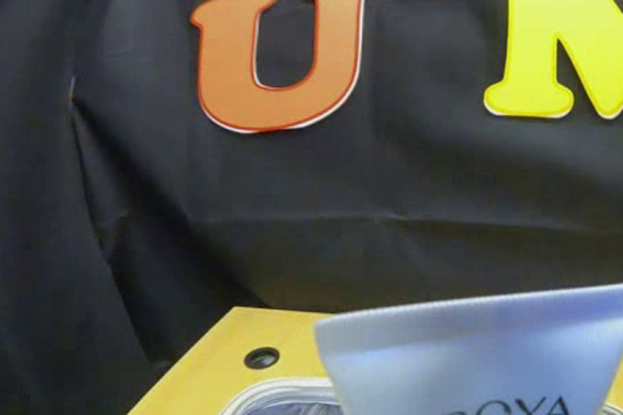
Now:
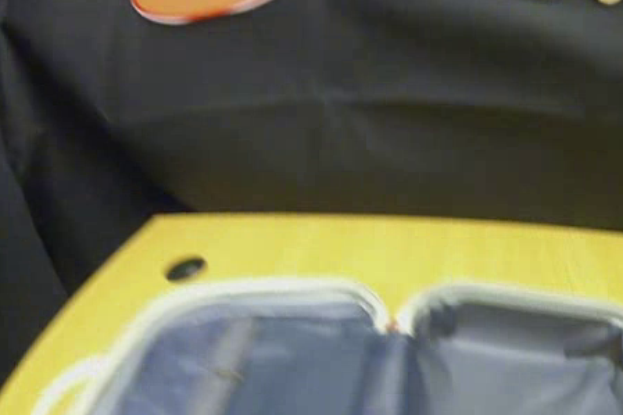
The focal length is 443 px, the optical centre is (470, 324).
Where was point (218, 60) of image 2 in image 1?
[283, 177]
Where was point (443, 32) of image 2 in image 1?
[472, 160]
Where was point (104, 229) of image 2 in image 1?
[188, 314]
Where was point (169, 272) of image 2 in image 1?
[248, 360]
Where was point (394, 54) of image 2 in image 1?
[432, 181]
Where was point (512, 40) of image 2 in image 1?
[529, 167]
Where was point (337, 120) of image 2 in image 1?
[388, 236]
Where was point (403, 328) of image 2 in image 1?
out of view
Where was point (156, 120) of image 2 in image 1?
[230, 223]
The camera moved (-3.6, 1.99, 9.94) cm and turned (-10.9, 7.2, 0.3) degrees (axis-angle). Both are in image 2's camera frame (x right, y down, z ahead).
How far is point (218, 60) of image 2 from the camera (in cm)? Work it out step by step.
Match in image 1: (283, 177)
Lens distortion: too large to triangulate
Estimated depth ≈ 38.0 cm
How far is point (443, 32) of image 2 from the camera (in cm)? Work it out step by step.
Match in image 1: (472, 160)
Lens distortion: too large to triangulate
Estimated depth ≈ 38.2 cm
